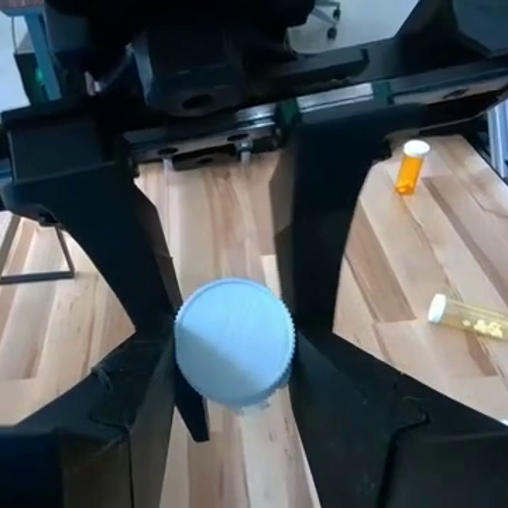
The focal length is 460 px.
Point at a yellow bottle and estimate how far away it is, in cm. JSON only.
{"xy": [416, 148], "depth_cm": 51.8}
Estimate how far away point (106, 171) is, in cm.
10.6
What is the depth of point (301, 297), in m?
0.123
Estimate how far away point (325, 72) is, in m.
0.113
